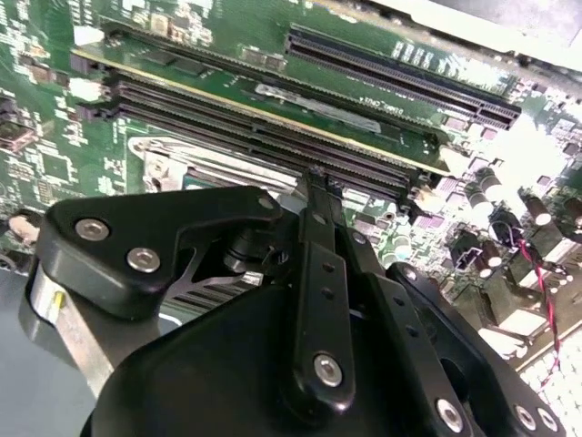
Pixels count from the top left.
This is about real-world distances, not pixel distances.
<question>How far is the point at (336, 167) located from the point at (456, 404)?</question>
<answer>11.2 cm</answer>
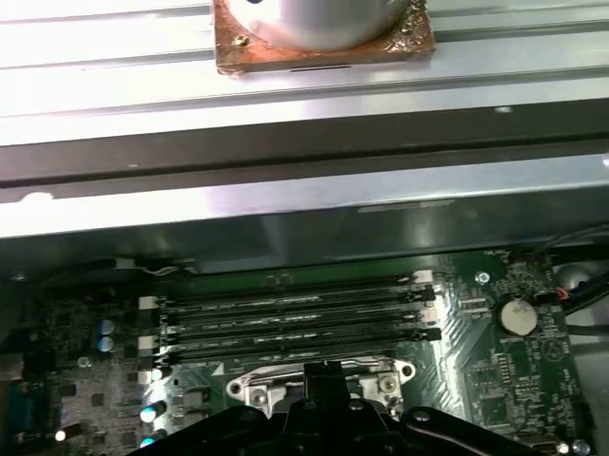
<question>How far is the point at (102, 35) located from the point at (330, 300)?</question>
<answer>25.4 cm</answer>
